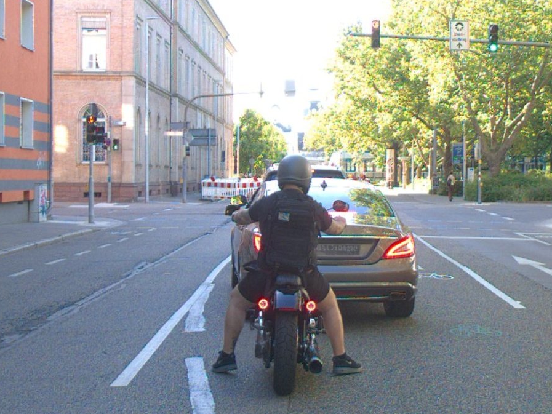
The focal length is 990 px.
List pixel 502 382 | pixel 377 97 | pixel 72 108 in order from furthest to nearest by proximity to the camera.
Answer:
pixel 377 97
pixel 72 108
pixel 502 382

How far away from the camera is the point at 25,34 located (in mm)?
29772

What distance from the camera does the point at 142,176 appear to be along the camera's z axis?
2022 inches

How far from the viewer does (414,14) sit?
170 feet

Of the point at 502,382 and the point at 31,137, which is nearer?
the point at 502,382

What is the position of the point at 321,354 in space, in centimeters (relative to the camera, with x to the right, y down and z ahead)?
(34, 104, 740)

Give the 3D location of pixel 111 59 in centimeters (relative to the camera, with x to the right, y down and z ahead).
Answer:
(-794, -681, 4847)

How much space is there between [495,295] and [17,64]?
19.2 meters

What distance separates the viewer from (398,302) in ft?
34.3

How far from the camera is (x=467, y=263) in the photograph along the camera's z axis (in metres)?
17.1

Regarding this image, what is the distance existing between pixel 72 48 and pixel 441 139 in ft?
124

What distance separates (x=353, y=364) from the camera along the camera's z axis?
760 cm

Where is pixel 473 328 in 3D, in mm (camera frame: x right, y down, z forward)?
(1964, 1155, 9838)

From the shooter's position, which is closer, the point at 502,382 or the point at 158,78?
the point at 502,382

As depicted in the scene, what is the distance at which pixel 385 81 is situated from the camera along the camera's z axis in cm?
7677

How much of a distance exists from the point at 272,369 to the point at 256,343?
0.21 metres

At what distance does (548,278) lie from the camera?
1493 centimetres

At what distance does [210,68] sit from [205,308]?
227 ft

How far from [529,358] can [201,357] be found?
276 centimetres

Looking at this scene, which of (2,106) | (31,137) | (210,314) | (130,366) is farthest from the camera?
(31,137)

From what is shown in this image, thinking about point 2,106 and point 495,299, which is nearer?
point 495,299

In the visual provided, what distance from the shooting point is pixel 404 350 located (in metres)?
8.63

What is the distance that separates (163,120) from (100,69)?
913 centimetres
